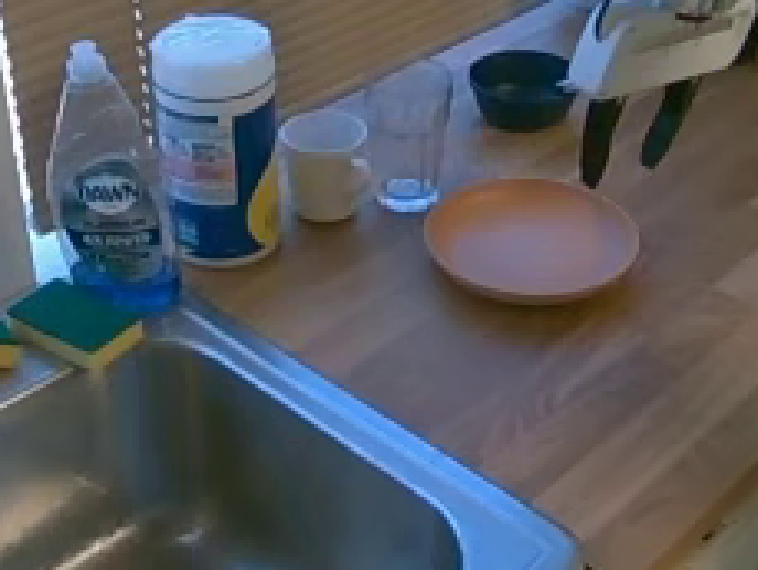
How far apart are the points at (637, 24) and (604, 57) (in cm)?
3.6
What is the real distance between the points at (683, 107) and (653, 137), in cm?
3.9
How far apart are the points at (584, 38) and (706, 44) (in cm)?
13.9
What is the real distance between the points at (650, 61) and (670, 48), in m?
0.02
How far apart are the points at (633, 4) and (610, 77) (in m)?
0.06
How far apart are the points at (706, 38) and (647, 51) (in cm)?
8.2
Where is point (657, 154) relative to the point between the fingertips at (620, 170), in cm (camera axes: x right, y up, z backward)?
3.6, 1.5, -1.5
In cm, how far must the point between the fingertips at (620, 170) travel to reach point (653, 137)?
4.6
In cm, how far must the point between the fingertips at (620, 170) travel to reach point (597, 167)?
5.5
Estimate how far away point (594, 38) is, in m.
1.04
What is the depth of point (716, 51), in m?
1.14
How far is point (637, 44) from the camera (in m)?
1.05
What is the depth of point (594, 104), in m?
1.10
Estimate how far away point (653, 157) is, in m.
1.19
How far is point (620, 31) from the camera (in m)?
1.03
